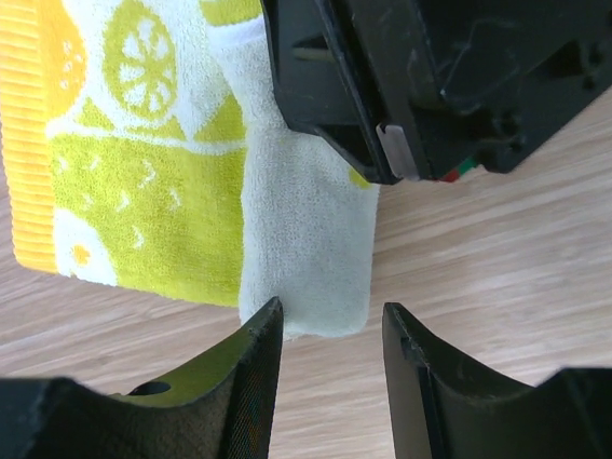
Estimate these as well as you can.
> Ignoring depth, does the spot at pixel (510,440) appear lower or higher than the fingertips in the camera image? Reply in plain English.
The spot at pixel (510,440) is lower in the camera image.
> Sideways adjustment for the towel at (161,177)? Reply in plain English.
It comes to 2.6 in left.
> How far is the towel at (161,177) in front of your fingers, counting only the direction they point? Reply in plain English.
1.8 in or so.
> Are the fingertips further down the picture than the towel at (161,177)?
Yes.
